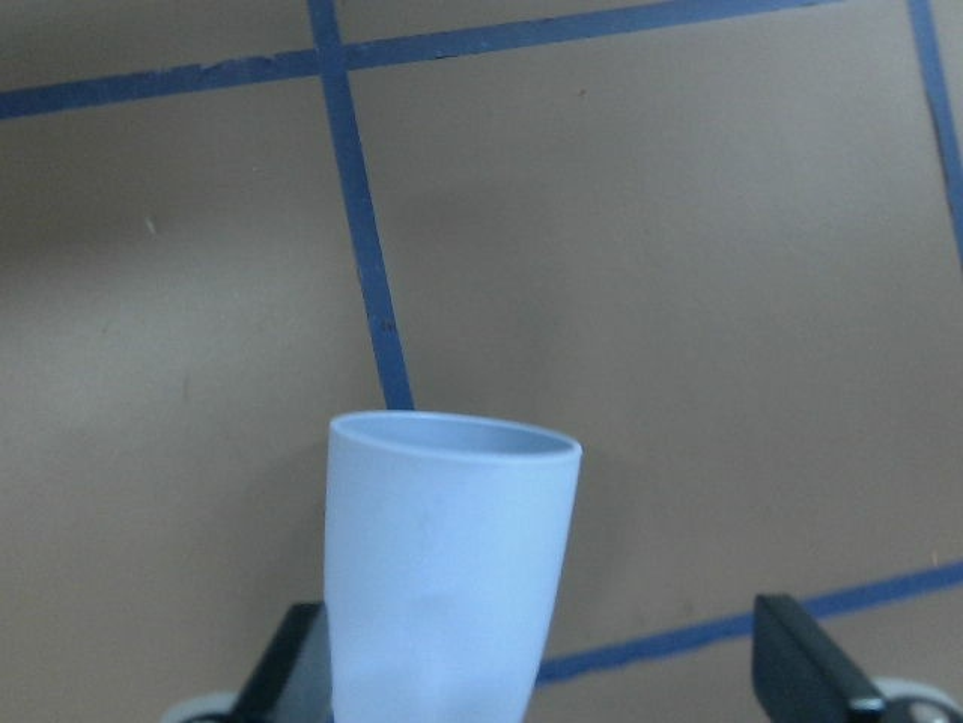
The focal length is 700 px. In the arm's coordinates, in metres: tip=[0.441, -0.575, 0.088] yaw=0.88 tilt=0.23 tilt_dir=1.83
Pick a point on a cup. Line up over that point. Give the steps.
Cup: pixel (449, 508)
Going straight down, the gripper lands at: (515, 586)
Error right in the picture ≈ -0.018 m
Error up in the picture ≈ 0.022 m
Picture right, in the arm's axes = (cos(yaw), sin(yaw)) = (cos(0.88), sin(0.88)) = (0.637, 0.771)
Picture up, in the arm's axes = (-sin(yaw), cos(yaw)) = (-0.771, 0.637)
Move = error right × picture right + error up × picture up = -0.018 × (0.637, 0.771) + 0.022 × (-0.771, 0.637) = (-0.028, 0.000) m
Goal = tip + move = (0.441, -0.575) + (-0.028, 0.000) = (0.413, -0.575) m
Length of the move = √((-0.028)² + 0.000²) = 0.028 m
Lined up before the move (within 0.02 m)? 0.028 ≥ 0.02, so no
